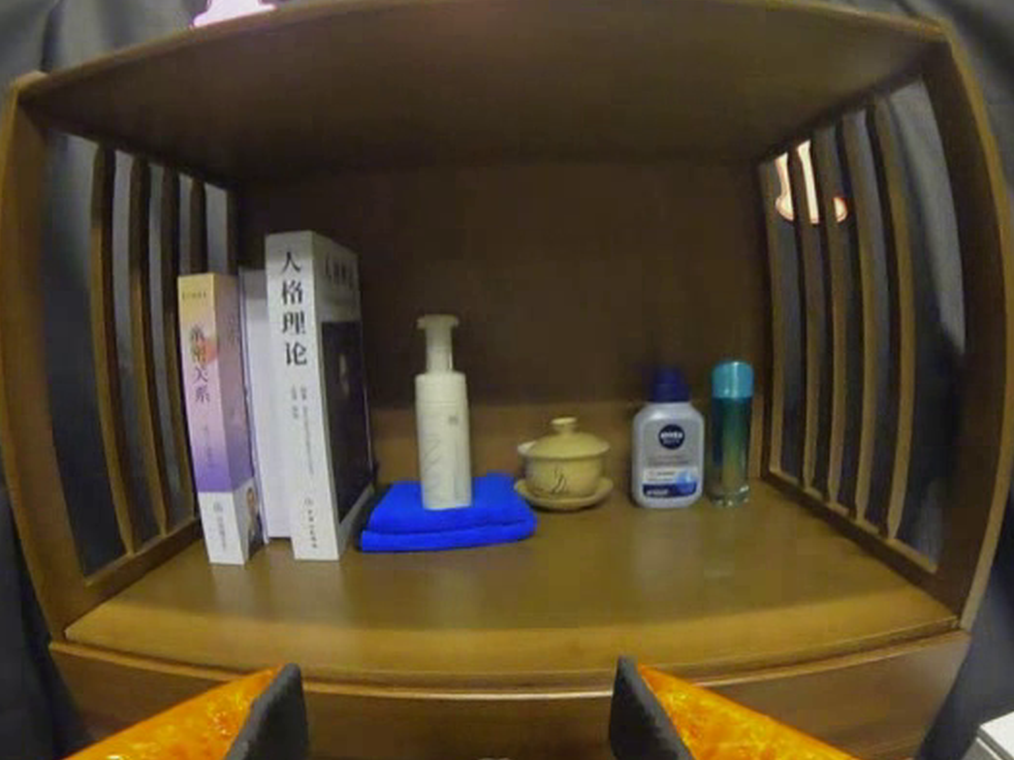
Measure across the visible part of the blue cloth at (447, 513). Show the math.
True size ≈ 12.7 cm
Edge pixels: (366, 522), (526, 505)
Apparent size = √((526 − 366)² + (522 − 505)²) = 161 px
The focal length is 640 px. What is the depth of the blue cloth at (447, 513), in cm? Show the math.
Depth = focal length × true size / apparent size = 640 × 12.7 / 161 = 50.5 cm
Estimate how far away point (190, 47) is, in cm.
26.7
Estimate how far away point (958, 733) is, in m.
0.729
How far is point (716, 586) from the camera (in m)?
0.376
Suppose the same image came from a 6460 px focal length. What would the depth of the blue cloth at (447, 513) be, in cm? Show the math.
Depth = focal length × true size / apparent size = 6460 × 12.7 / 161 = 509.6 cm
